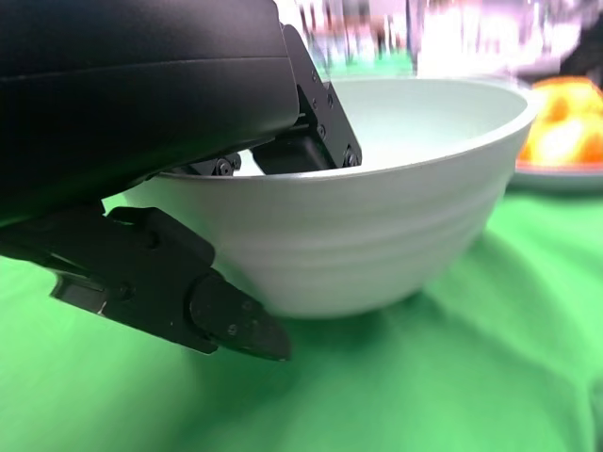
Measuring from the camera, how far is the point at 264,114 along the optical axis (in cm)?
9.1

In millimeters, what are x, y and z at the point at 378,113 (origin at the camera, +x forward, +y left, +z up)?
(280, -53, 86)

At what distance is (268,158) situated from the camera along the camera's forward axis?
145 millimetres

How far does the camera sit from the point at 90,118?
0.062 metres

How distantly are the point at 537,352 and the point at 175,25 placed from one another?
7.09 inches

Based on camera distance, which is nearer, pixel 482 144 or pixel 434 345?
pixel 482 144

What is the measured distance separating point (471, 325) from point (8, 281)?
272mm

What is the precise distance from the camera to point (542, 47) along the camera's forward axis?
213.6 centimetres

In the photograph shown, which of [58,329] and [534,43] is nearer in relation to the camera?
[58,329]

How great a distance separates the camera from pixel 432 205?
0.401 ft

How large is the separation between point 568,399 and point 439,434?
0.054 meters

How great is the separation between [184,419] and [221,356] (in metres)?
0.032

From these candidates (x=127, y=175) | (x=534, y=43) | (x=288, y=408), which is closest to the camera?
(x=127, y=175)

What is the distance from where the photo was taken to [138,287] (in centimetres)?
9.2

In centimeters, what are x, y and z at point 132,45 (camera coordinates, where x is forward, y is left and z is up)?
(6.7, 3.2, 3.3)

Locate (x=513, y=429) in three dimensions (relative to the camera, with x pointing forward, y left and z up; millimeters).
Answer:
(128, -72, -71)

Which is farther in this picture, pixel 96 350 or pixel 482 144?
pixel 96 350

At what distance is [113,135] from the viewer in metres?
0.065

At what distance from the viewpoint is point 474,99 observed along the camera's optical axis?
227 millimetres

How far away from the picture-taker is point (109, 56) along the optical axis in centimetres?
6.4

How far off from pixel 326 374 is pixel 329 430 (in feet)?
0.084

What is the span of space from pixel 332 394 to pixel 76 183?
0.396ft

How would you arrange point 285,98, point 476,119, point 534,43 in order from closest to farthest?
point 285,98, point 476,119, point 534,43
